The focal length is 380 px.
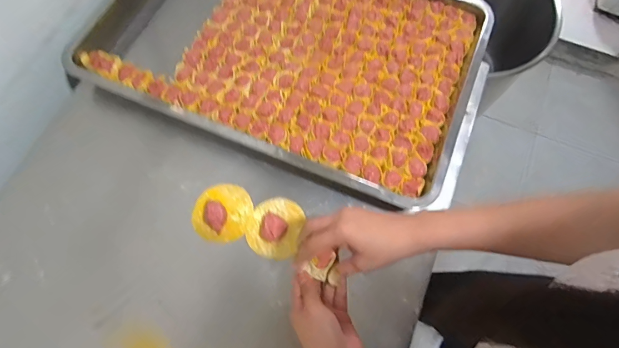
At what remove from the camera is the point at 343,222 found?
1.276 ft

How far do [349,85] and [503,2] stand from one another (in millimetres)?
774

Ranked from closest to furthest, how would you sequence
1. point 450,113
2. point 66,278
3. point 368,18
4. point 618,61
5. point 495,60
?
point 66,278
point 450,113
point 368,18
point 495,60
point 618,61

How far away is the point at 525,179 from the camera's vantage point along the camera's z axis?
5.317ft

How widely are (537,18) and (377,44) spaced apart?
2.332ft

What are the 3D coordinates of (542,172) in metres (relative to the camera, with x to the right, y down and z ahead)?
(0.966, -0.008, 1.578)

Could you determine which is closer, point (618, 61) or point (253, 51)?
point (253, 51)

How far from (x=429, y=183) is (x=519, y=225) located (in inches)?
6.82

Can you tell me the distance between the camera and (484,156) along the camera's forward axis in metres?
1.669

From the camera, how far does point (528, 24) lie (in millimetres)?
1078

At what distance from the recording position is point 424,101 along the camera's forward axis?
1.903 ft

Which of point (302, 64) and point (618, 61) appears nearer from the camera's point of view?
point (302, 64)

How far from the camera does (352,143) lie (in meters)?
0.550

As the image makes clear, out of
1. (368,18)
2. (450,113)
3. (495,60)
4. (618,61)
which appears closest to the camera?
(450,113)

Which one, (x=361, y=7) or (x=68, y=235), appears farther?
(x=361, y=7)

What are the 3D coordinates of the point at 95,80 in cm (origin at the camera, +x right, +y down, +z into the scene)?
(-32.0, -14.0, 57.0)

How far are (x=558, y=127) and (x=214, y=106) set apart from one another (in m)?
1.547

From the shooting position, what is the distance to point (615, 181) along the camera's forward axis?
1444 mm

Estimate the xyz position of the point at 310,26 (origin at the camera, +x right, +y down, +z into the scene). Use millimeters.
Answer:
(1, -242, 625)

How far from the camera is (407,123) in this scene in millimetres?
566

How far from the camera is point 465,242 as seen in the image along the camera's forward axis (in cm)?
37.1

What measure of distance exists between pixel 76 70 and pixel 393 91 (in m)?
0.477

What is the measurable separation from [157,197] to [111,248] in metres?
0.089
